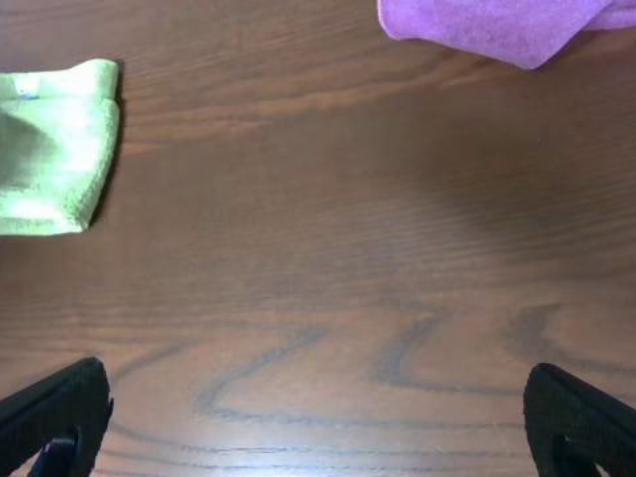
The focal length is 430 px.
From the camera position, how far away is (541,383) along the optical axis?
88 mm

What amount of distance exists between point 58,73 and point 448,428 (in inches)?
18.72

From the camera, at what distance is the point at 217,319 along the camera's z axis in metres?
0.335

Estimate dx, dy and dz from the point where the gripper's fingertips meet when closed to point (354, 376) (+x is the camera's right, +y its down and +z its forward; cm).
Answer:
(2.7, 6.2, 20.6)

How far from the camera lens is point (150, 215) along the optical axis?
1.231 feet

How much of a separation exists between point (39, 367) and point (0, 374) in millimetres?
41

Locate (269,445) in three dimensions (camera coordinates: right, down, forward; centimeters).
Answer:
(-3.4, 14.6, 30.2)

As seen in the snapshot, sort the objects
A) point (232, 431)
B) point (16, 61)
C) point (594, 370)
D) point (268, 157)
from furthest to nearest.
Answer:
1. point (16, 61)
2. point (268, 157)
3. point (232, 431)
4. point (594, 370)

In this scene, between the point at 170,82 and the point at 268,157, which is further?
the point at 170,82

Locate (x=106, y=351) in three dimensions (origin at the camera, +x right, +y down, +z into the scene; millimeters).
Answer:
(-175, 94, 351)

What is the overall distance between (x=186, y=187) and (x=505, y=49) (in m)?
0.272

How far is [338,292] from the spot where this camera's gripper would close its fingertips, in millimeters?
225

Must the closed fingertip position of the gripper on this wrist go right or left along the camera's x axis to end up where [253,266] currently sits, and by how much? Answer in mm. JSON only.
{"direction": "left", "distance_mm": 49}

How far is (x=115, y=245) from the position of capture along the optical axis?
1.233ft

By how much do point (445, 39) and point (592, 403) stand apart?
0.295 metres

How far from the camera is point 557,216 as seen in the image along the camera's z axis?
0.976 feet

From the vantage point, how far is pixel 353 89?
0.360 m

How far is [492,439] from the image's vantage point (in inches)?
10.70

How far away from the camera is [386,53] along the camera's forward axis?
36.2cm

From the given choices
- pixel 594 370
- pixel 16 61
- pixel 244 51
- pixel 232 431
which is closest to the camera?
pixel 594 370

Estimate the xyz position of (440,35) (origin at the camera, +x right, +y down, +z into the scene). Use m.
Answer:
(0.088, -0.146, 0.307)

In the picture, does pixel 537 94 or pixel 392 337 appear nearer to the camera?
pixel 392 337

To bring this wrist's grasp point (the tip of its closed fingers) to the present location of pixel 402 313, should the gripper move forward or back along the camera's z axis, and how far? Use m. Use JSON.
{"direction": "forward", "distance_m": 0.210}

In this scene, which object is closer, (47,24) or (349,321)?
(349,321)

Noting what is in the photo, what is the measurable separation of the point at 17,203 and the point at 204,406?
24.8 cm

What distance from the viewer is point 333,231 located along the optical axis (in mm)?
332

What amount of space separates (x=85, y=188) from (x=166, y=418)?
0.212 m
